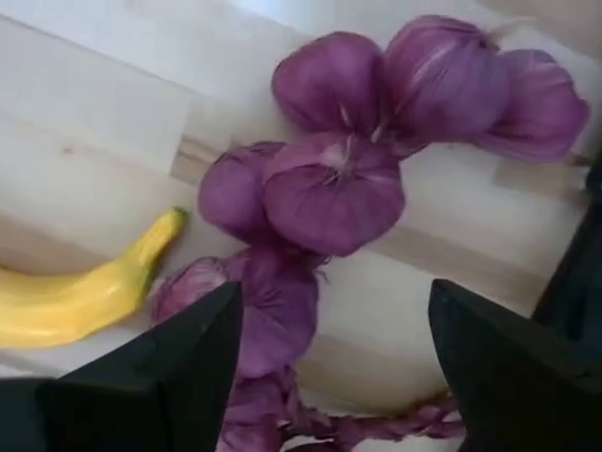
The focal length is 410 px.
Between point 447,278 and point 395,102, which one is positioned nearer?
point 395,102

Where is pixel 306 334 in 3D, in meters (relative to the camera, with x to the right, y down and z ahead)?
(0.002, 0.043, 0.162)

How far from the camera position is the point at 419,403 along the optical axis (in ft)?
0.792

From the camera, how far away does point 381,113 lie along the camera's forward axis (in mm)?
158

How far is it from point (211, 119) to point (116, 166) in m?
0.055

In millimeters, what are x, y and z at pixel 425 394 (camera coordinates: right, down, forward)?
(74, 100, 240)

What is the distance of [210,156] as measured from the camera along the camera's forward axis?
209 mm

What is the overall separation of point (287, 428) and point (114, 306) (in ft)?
0.335

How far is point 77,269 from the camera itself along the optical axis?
0.720 feet

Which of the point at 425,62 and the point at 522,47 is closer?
the point at 425,62

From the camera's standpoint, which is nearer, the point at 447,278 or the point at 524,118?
the point at 524,118

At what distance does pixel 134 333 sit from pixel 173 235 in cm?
6.6

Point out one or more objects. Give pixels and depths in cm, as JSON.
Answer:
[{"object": "purple garlic", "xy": [332, 188], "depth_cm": 13.9}, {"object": "banana", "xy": [8, 295], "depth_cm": 19.1}]

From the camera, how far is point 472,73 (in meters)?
0.138

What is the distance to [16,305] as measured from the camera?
18.9cm

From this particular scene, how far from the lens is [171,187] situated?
212mm

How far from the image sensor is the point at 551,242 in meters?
0.223
